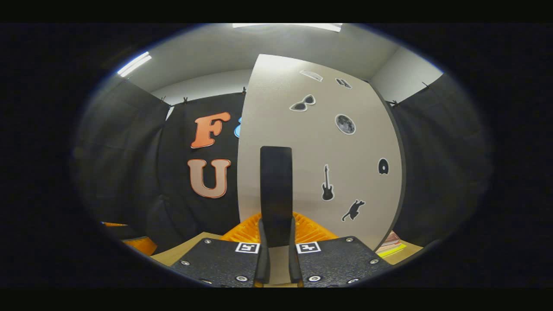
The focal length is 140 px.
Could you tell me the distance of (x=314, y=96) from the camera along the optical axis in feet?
0.713

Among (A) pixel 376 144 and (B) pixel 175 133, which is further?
(B) pixel 175 133

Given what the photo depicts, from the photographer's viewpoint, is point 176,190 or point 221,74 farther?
point 221,74

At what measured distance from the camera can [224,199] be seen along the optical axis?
2.468 ft

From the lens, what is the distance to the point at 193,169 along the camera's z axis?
0.724 meters

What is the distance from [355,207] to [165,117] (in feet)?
3.830

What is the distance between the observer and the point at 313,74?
0.239 meters

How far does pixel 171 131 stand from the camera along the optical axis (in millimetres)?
712

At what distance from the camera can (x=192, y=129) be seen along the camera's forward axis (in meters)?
0.761

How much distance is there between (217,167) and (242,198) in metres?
0.693

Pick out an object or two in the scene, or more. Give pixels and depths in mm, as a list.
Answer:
- stickered door (328, 142): 198 mm
- handle (277, 195): 139 mm

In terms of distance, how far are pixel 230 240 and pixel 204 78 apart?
102.93 inches

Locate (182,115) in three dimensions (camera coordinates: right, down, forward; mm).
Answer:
(-666, -346, 752)

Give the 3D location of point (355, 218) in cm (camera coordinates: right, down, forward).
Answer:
(12.6, 10.8, 17.6)

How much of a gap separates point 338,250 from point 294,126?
178mm

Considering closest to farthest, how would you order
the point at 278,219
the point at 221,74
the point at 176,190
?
1. the point at 278,219
2. the point at 176,190
3. the point at 221,74

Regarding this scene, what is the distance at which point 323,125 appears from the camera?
20.4cm

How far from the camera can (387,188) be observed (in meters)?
0.200
